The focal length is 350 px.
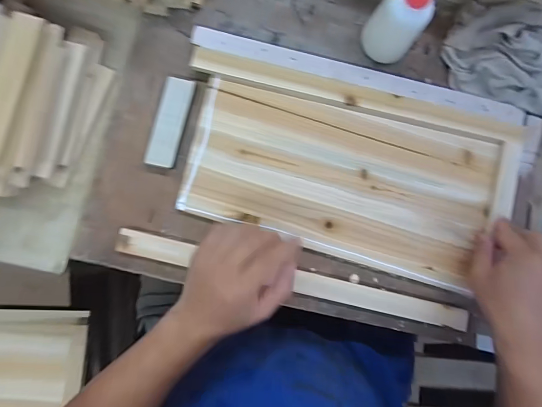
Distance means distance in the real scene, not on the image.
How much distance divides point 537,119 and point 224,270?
46.8cm

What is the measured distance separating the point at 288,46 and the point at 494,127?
30.4 centimetres

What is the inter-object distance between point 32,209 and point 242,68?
30.8 centimetres

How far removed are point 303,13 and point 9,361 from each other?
801 millimetres

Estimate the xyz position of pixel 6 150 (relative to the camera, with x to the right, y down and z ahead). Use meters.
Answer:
(-0.269, -0.054, 0.378)

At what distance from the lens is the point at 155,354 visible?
1.154 feet

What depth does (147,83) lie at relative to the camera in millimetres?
450

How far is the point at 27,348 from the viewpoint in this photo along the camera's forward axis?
2.278 ft

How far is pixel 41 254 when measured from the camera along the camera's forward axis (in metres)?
0.44

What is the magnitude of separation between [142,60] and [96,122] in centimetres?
9.6

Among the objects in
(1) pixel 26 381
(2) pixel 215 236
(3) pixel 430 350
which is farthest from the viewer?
(3) pixel 430 350

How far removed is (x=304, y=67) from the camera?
45.3 cm

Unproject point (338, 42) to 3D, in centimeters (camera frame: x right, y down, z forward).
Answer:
(9.1, -21.5, 46.1)

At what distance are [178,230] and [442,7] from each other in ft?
1.57

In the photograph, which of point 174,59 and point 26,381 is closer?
point 174,59

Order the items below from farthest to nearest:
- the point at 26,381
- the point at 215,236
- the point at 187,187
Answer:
1. the point at 26,381
2. the point at 187,187
3. the point at 215,236

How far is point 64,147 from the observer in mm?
427

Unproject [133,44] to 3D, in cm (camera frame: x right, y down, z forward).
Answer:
(-17.1, -19.9, 45.3)

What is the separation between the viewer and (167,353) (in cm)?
35.5

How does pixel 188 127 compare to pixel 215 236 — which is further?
pixel 188 127

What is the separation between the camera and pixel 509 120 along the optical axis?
1.514 feet

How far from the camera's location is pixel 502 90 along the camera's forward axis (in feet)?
1.52
